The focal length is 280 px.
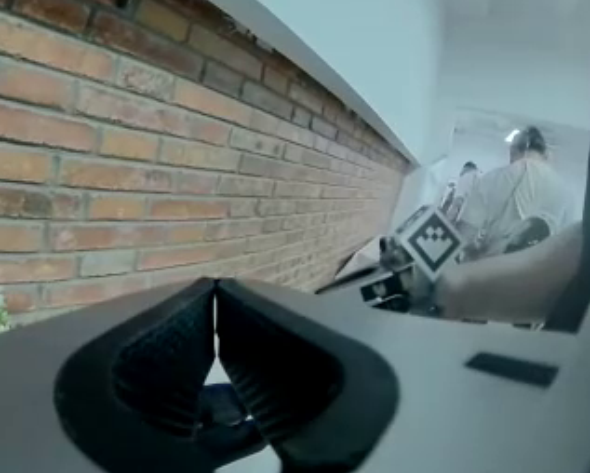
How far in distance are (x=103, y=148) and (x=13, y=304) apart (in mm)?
316

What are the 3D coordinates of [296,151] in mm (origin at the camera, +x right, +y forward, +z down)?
(13, 882, -265)

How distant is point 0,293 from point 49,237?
129mm

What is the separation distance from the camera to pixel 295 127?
0.823 metres

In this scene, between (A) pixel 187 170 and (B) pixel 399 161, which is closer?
(A) pixel 187 170

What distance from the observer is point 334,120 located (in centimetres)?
103.8

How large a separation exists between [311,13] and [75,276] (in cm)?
69.5

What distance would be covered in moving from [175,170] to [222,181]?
0.485 feet

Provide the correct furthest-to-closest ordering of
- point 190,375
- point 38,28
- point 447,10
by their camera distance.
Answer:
point 447,10 → point 38,28 → point 190,375

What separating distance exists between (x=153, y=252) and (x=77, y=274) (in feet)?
0.541

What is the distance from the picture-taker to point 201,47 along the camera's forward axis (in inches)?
16.86

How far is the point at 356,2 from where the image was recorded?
2.029 ft

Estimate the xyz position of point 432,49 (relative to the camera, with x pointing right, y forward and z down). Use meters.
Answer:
(1.234, 1.977, -1.400)

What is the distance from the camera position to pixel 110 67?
1.003 feet

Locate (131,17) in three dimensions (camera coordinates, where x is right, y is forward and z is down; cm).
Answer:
(-24.0, 29.0, -33.2)

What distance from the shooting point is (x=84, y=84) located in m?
0.285

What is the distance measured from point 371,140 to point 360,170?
7.30 inches

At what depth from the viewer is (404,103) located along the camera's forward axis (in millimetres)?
1426

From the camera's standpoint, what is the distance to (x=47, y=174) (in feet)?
0.982

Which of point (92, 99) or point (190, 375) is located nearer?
point (190, 375)

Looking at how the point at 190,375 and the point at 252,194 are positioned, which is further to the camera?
the point at 252,194

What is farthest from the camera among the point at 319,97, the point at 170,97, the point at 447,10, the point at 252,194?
the point at 447,10

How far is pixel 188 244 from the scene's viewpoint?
24.85 inches
